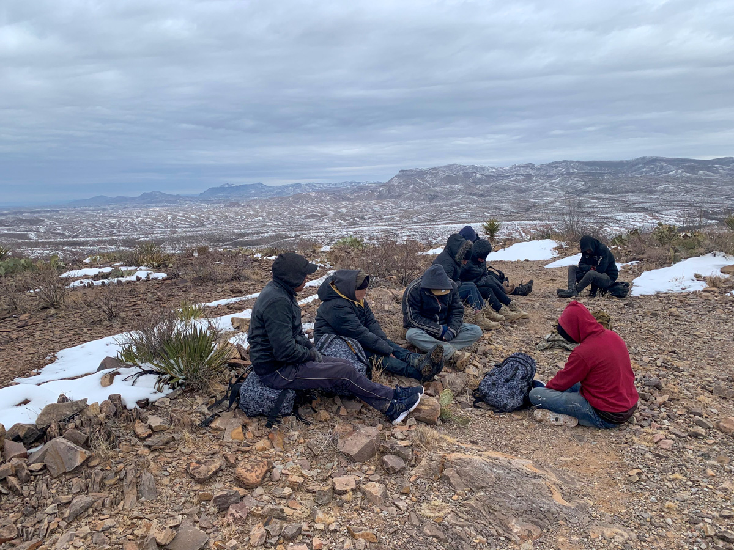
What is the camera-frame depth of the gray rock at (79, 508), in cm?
238.9
